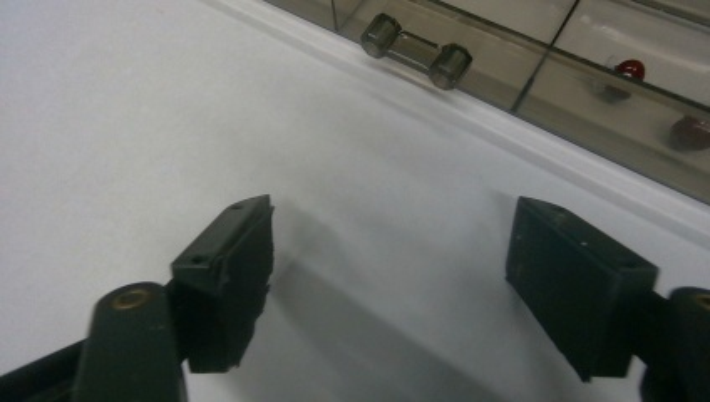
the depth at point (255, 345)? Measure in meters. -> 0.102 m.
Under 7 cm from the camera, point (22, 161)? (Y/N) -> N.
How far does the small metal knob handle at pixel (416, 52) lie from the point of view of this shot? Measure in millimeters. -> 114 mm.
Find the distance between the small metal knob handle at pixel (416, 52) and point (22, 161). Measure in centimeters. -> 14.3 cm.
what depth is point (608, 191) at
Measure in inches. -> 4.4 in.
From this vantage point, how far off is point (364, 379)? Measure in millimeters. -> 97 mm.
